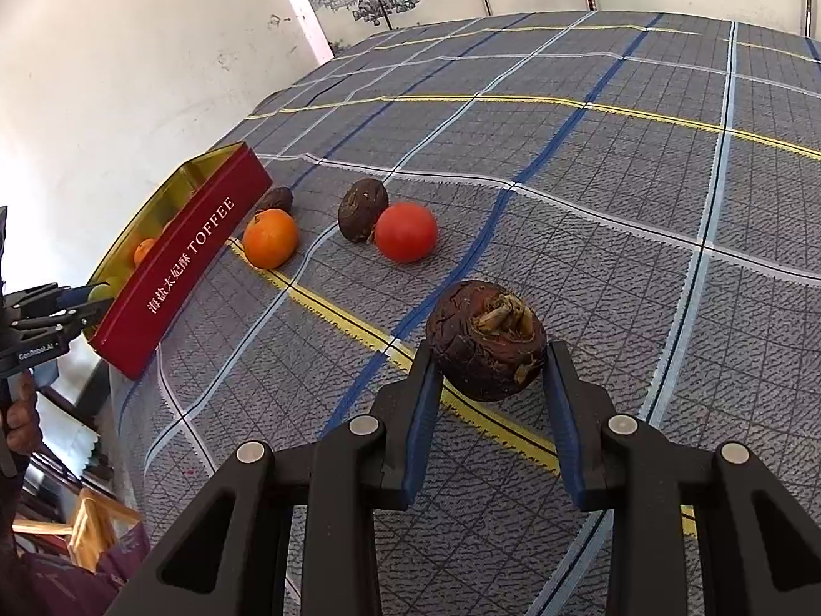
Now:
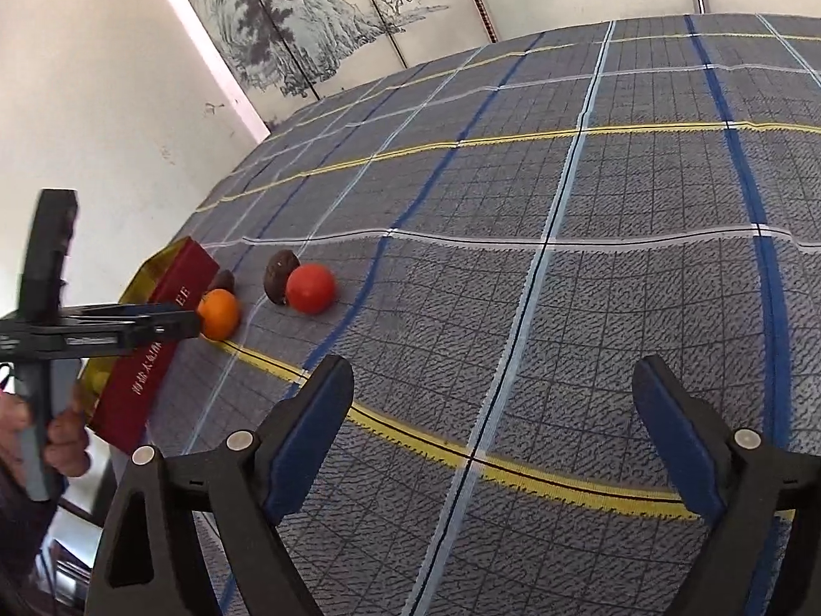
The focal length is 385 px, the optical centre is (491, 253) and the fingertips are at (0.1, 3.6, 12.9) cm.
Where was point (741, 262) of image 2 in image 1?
out of view
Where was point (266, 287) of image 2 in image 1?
[342, 218]
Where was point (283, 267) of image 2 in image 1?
[370, 199]
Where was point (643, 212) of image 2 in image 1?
[797, 242]
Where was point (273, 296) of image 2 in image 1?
[348, 230]
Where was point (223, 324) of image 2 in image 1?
[276, 251]
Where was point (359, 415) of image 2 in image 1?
[467, 410]
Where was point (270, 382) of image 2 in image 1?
[339, 341]
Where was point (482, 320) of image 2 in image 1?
[634, 319]
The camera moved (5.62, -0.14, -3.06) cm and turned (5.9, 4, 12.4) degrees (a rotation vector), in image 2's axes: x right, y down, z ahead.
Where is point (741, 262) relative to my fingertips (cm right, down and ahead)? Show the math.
Match in image 1: out of view, so can't triangulate
Depth by eye ≈ 13.9 cm
Right of the camera ≈ 10.6 cm
Down from the camera ≈ 0.4 cm
From the fingertips = (right, down, depth) - fingertips = (10.6, 0.4, 13.9) - (0.1, 3.6, 12.9) = (10.5, -3.2, 1.0) cm
Between the fingers? no
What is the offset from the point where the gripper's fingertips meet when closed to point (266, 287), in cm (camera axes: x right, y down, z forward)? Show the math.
Match in image 1: (342, 218)
Lens distortion: too large to triangulate
Depth by eye ≈ 23.6 cm
Right of the camera ≈ -15.8 cm
Down from the camera ≈ 2.3 cm
From the fingertips = (right, down, depth) - fingertips = (-15.8, 2.3, 23.6) - (0.1, 3.6, 12.9) = (-15.9, -1.3, 10.7) cm
Between the fingers? no
